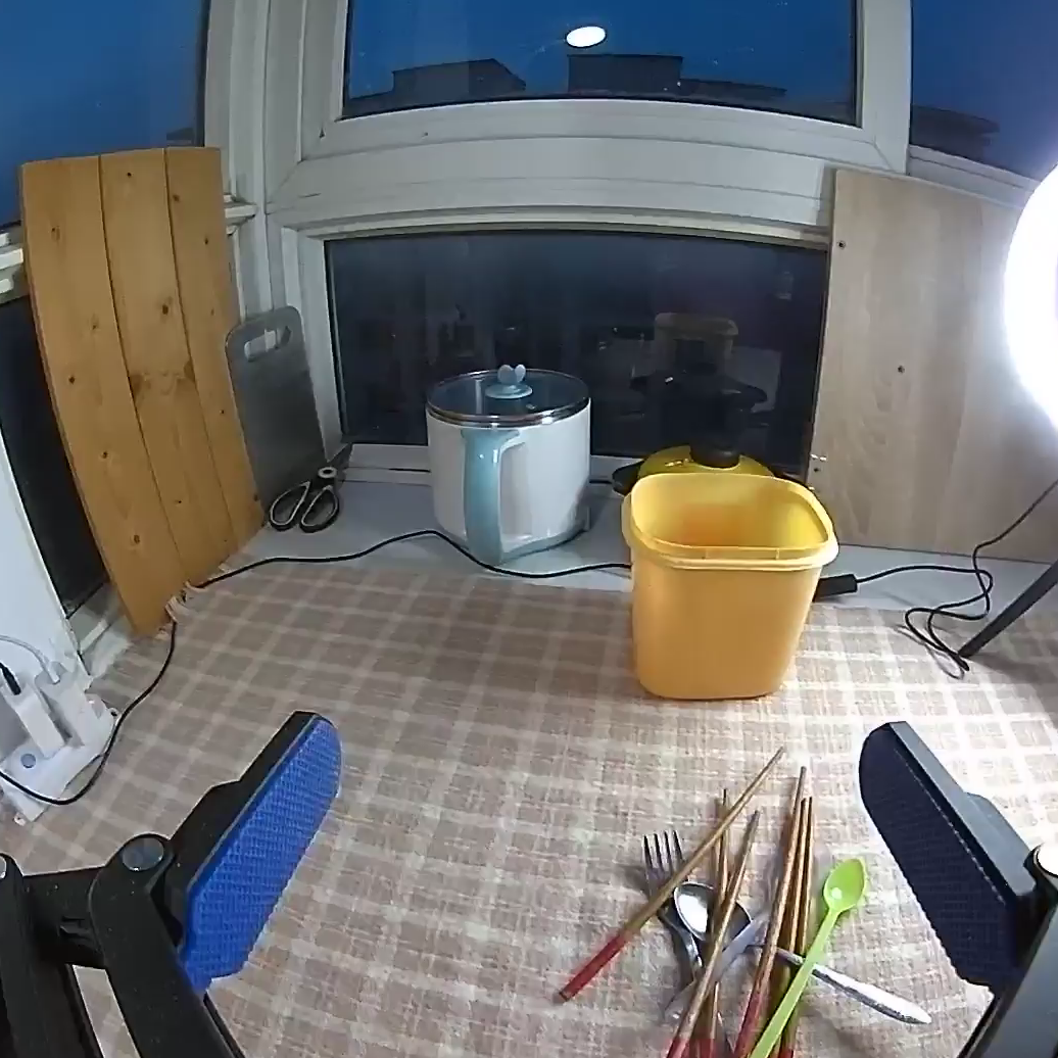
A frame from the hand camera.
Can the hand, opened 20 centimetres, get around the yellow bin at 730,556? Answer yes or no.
Yes.
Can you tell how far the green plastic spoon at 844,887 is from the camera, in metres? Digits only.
0.316
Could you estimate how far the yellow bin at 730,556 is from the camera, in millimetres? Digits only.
389
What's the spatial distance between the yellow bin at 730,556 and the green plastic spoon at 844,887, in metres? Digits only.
0.221
